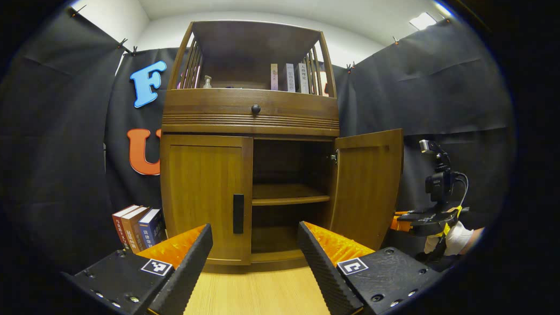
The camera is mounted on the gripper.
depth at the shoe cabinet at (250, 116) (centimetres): 44.4
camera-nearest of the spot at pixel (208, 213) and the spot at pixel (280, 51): spot at pixel (208, 213)
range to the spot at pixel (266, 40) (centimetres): 57.5
